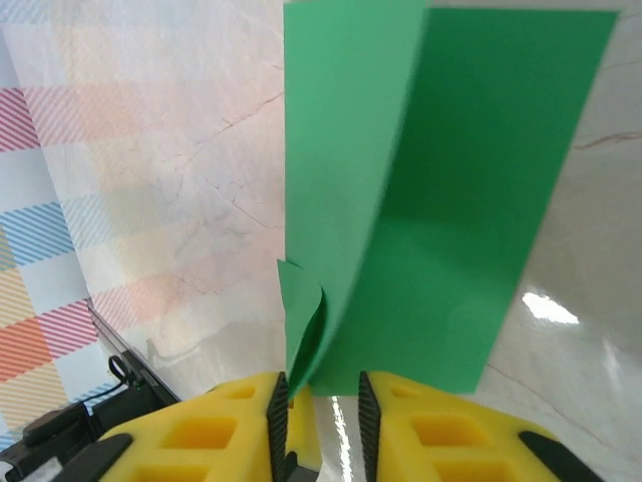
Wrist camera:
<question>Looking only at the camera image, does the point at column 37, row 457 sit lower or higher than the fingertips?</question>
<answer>lower</answer>
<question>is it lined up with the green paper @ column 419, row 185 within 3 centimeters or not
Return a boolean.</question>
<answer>false</answer>
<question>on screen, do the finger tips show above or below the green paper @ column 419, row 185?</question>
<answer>below</answer>
